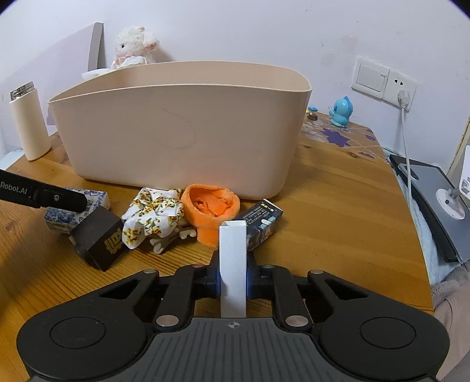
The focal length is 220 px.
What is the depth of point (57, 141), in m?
0.352
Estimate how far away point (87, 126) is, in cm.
17.3
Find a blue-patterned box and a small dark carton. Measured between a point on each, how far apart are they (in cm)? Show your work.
Blue-patterned box: at (62, 220), depth ≈ 16.5 cm
Small dark carton: at (261, 218), depth ≈ 17.9 cm
Offset across the image ≈ 18.8 cm
Depth offset = 17.9 − 16.5 = 1.4 cm
Straight-line distance = √(offset across the image² + depth offset²) = √(18.8² + 1.4²) = 18.9 cm
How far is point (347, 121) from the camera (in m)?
0.421
